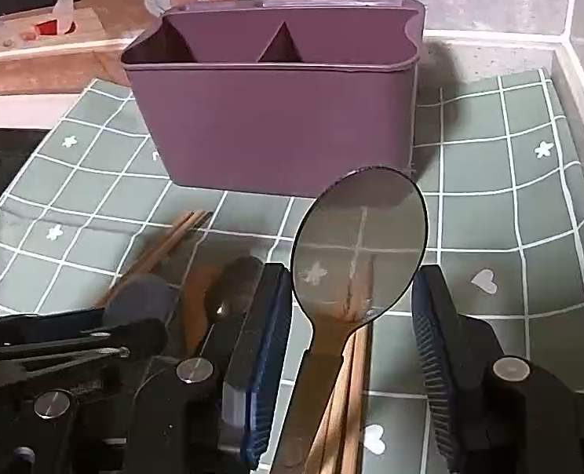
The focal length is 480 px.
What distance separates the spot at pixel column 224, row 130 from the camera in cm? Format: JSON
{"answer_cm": 30.0}
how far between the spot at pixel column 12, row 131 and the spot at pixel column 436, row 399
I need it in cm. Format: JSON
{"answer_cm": 50.7}
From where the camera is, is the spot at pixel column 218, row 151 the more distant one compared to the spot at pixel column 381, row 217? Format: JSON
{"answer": true}
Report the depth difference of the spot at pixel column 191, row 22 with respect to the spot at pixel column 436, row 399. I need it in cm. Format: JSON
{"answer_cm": 24.2}
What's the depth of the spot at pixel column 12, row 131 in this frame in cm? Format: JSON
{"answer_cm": 44.7}
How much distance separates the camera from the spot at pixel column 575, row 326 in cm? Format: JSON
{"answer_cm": 21.5}
